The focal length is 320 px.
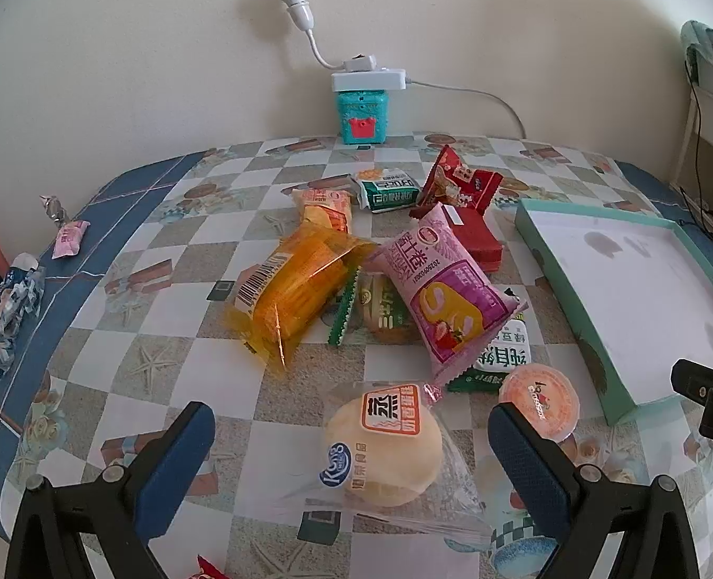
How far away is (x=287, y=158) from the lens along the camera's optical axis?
18.70 inches

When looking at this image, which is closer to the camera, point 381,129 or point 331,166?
point 331,166

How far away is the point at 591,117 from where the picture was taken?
45.7 cm

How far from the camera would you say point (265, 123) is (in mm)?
537

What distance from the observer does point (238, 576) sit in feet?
0.36

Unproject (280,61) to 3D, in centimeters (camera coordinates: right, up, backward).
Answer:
(-13.0, 40.4, -45.4)

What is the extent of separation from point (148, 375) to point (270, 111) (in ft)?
1.67

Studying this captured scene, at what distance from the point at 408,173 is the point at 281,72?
31.3 cm

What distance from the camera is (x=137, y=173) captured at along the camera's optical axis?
0.56m

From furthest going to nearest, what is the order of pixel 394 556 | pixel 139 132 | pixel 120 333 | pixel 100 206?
pixel 139 132, pixel 100 206, pixel 120 333, pixel 394 556

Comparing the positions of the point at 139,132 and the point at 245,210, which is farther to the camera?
the point at 139,132

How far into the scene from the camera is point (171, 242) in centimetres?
33.3

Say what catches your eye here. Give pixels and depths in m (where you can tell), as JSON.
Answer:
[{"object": "pink roll-cake pack", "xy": [449, 293], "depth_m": 0.171}, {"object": "orange pack", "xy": [293, 293], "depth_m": 0.206}, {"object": "orange jelly cup", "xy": [541, 402], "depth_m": 0.141}, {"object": "crumpled wrapper", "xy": [9, 303]}]

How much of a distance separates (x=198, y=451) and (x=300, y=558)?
9.5 centimetres

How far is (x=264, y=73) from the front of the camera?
47.0cm

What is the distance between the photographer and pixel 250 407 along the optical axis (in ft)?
0.62

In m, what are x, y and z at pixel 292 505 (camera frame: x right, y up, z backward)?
(-0.034, -0.115, -0.143)

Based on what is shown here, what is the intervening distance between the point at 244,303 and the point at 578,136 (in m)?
0.69
